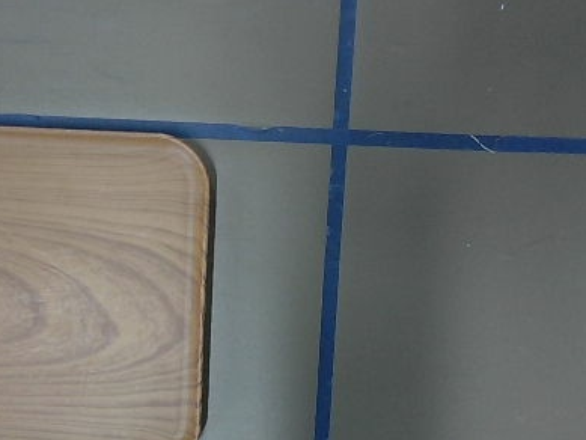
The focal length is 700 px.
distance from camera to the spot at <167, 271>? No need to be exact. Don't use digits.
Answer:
forty-five centimetres
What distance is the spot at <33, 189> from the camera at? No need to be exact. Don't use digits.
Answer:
forty-four centimetres
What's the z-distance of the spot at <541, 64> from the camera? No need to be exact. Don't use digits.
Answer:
forty-five centimetres
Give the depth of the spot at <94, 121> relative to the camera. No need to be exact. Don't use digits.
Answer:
forty-four centimetres
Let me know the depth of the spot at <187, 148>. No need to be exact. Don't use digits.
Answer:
forty-three centimetres
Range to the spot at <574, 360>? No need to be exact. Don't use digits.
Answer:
forty-seven centimetres
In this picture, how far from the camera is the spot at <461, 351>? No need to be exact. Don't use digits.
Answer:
forty-seven centimetres
